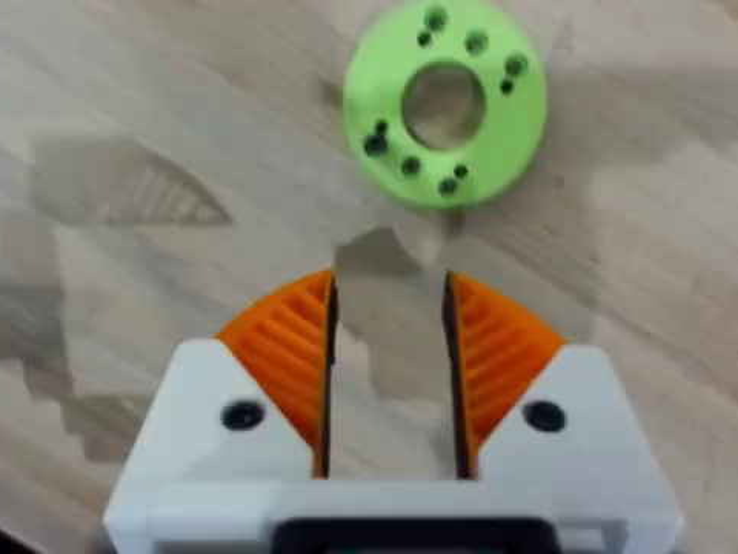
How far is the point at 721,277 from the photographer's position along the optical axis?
26.8 centimetres

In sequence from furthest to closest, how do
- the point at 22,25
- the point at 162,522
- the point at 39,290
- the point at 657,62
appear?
the point at 39,290 > the point at 22,25 > the point at 657,62 > the point at 162,522

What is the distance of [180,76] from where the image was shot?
272 mm

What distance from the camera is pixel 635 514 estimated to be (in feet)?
0.35

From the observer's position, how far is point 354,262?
28.8cm

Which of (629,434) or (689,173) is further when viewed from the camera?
(689,173)

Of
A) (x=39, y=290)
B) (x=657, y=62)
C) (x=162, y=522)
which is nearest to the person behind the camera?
(x=162, y=522)

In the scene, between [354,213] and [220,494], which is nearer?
[220,494]

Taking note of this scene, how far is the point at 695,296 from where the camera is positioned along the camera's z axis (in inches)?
10.70

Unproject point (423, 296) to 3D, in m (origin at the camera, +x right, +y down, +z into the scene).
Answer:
(0.028, 0.010, 0.288)

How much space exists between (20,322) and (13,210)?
64 mm

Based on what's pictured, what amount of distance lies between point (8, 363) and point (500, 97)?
12.04 inches

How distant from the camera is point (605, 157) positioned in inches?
10.23

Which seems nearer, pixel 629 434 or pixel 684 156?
pixel 629 434

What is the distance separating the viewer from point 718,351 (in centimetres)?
27.7

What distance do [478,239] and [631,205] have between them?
7.3 cm

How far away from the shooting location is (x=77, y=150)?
0.29m

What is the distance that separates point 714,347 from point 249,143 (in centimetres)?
25.2

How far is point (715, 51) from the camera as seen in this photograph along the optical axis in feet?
0.80

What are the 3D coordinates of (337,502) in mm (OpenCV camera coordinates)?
(-6, 43, 108)

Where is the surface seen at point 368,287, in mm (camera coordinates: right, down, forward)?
(0, 5, 290)

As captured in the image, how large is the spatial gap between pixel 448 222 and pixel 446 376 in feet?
0.27

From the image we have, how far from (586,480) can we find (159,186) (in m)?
0.25
